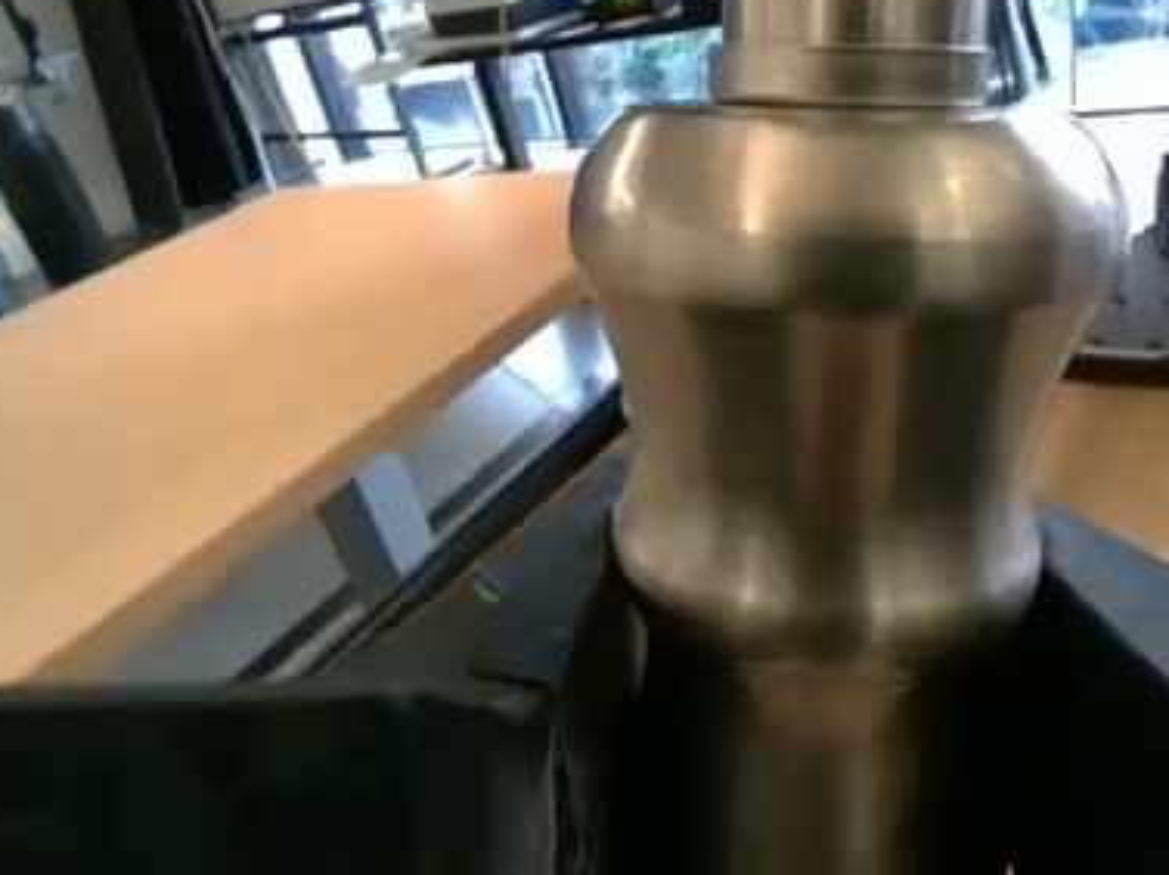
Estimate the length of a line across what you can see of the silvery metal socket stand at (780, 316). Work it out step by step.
True size ≈ 3.5 cm
Edges: (603, 316), (1086, 316)
Apparent size = 1086 - 603 = 483 px
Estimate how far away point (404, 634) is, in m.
0.067
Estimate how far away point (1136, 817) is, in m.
0.062
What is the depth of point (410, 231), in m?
1.022
